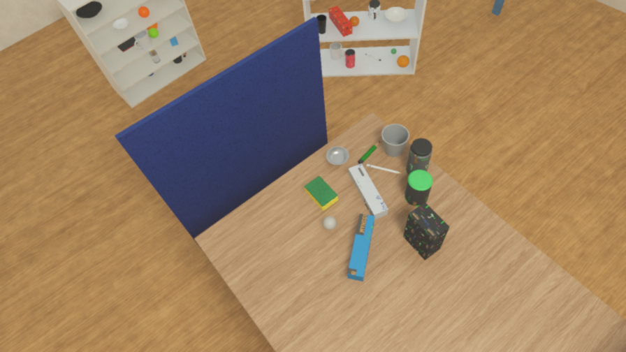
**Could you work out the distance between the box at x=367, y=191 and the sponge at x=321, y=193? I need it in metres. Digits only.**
0.15

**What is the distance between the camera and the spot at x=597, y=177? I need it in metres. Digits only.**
2.40

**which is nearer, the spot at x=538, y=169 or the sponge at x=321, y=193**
sponge at x=321, y=193

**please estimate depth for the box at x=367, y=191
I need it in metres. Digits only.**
1.38

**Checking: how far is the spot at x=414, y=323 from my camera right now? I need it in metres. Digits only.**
1.19

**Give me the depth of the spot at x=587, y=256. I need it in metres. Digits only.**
2.17

